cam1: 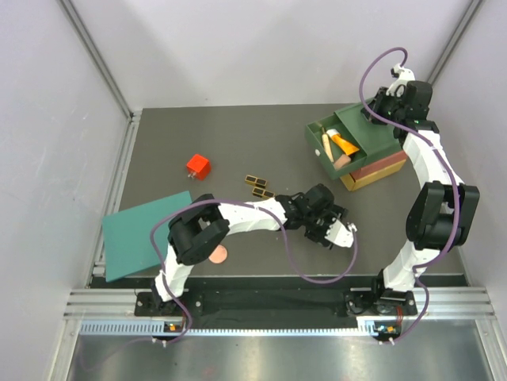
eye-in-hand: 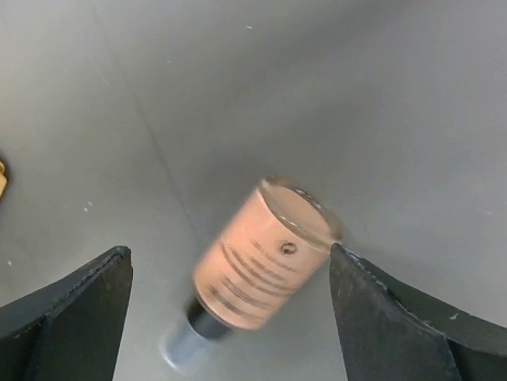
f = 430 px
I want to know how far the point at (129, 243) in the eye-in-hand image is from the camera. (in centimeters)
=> 21.9 centimetres
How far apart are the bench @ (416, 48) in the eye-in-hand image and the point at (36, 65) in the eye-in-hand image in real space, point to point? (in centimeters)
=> 19.1 centimetres
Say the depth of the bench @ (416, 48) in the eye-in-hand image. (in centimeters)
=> 15.2 centimetres
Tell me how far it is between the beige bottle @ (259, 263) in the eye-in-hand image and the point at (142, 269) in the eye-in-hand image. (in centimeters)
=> 8.7 centimetres
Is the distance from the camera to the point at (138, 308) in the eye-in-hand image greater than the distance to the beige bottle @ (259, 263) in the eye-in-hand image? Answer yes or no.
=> yes
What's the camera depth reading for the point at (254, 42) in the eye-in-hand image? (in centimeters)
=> 17.5 centimetres
